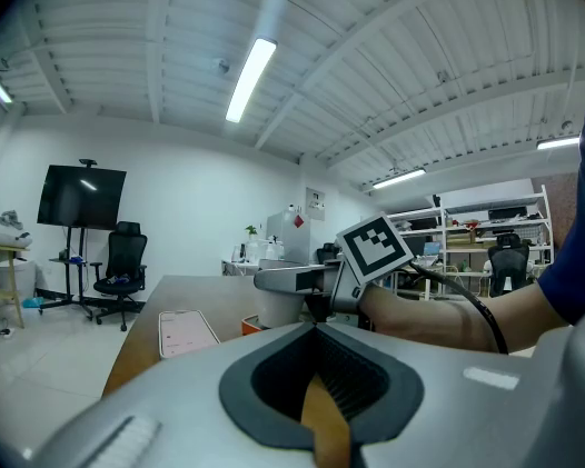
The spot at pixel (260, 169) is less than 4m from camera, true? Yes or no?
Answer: yes
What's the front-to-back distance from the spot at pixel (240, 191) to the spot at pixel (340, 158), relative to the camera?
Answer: 0.48m
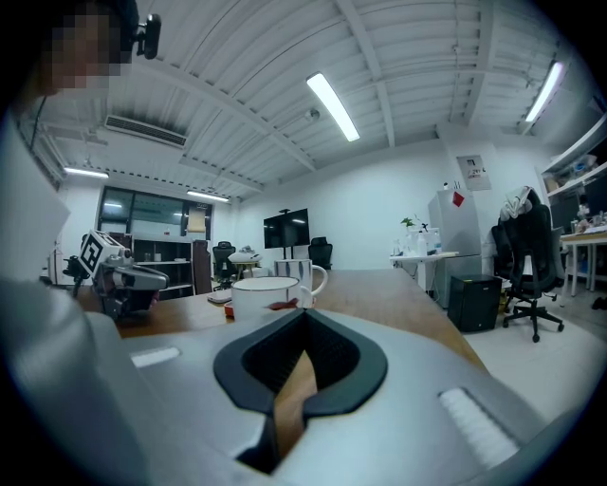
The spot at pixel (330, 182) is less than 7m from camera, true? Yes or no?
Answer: yes
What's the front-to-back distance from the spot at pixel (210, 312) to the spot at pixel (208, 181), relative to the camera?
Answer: 3.20m
